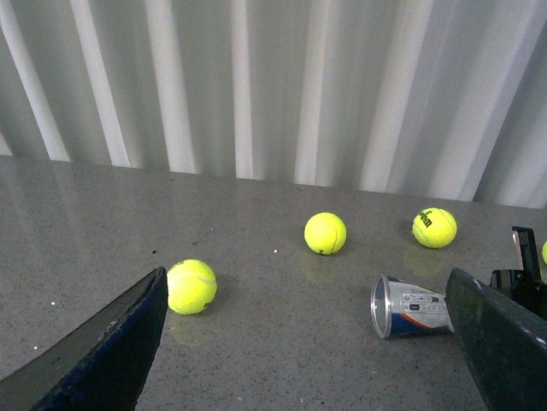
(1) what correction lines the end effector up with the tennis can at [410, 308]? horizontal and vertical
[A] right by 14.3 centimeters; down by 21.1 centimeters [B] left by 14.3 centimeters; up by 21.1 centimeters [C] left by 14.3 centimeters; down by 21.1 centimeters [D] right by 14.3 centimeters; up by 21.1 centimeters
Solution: A
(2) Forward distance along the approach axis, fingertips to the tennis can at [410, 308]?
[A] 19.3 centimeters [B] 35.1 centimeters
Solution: A
